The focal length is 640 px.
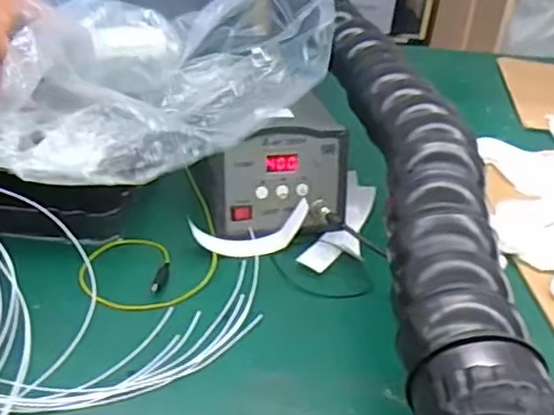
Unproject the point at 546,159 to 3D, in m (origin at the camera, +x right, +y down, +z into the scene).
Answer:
(0.307, -0.055, 0.737)

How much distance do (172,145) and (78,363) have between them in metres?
0.191

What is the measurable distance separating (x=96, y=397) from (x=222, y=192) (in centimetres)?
22.4

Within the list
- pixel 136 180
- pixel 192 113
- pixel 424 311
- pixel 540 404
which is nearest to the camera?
pixel 540 404

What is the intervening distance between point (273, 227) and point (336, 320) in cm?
12.5

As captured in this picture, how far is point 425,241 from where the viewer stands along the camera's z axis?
1.429 ft

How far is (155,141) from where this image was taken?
0.523m

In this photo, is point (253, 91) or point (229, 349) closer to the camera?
point (229, 349)

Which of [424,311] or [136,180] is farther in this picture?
[136,180]

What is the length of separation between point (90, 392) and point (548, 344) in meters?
0.350

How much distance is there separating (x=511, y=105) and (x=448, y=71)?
0.109 meters

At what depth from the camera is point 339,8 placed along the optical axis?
0.777 metres

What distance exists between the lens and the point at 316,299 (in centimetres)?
53.0

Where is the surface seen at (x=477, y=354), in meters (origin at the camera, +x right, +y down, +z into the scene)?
(0.110, 0.081, 0.357)

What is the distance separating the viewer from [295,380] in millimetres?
459

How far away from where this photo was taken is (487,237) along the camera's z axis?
43.1 centimetres

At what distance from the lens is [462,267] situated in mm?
414

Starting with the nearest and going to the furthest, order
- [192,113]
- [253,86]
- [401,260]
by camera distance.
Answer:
[401,260] < [192,113] < [253,86]

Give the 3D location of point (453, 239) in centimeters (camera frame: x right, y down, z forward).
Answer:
(11.8, 2.2, 43.0)

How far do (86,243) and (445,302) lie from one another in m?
0.319

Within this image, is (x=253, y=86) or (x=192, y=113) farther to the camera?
(x=253, y=86)

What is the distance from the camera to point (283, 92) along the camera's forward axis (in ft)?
2.002

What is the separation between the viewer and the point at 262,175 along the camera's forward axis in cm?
58.9
